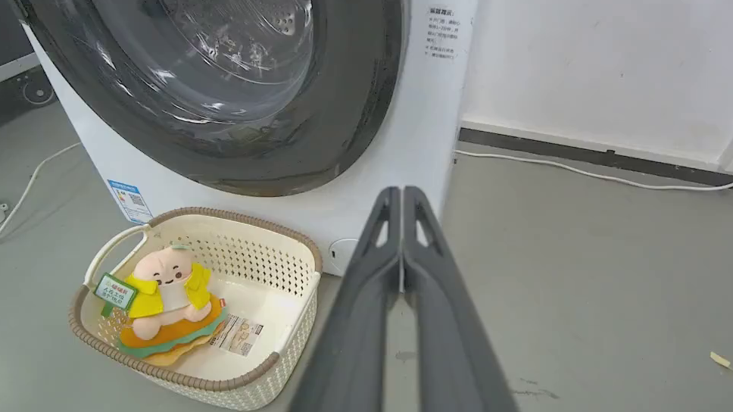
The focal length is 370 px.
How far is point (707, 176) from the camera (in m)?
0.892
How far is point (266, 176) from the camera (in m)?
0.477
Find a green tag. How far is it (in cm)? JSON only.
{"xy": [113, 290], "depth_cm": 48.8}
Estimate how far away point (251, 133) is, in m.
0.464
